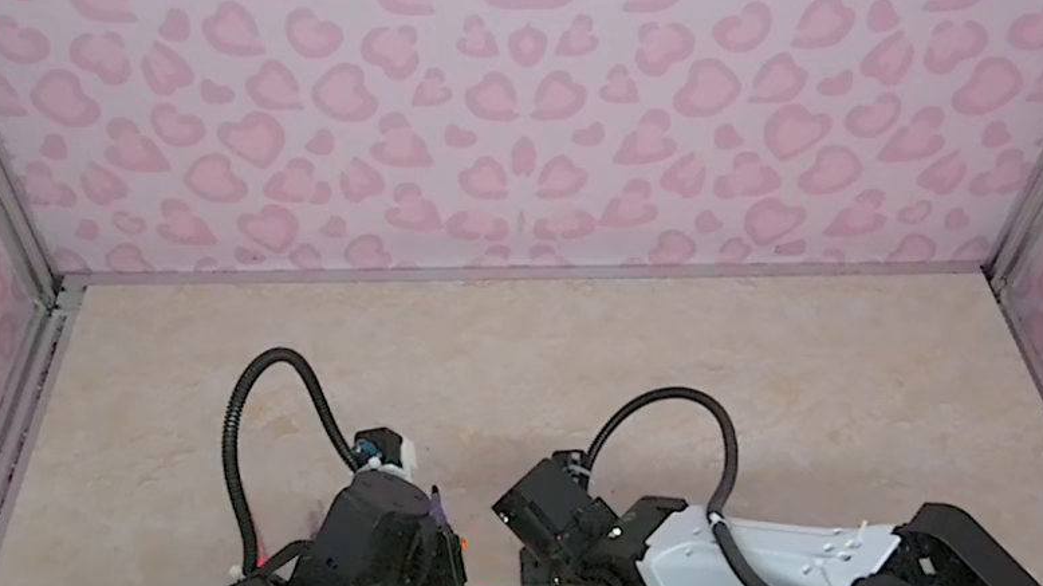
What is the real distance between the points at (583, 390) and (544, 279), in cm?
17.7
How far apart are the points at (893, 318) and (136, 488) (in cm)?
88.5
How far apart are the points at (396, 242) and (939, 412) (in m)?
0.652
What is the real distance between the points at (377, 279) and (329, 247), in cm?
7.1
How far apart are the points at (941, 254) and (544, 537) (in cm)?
76.8
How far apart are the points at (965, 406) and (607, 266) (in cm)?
43.9
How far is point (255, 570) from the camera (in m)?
0.666
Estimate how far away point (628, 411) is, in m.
0.870
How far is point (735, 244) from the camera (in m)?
1.248
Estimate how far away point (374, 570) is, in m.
0.656
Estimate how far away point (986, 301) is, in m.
1.216
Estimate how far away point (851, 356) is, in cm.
116.1
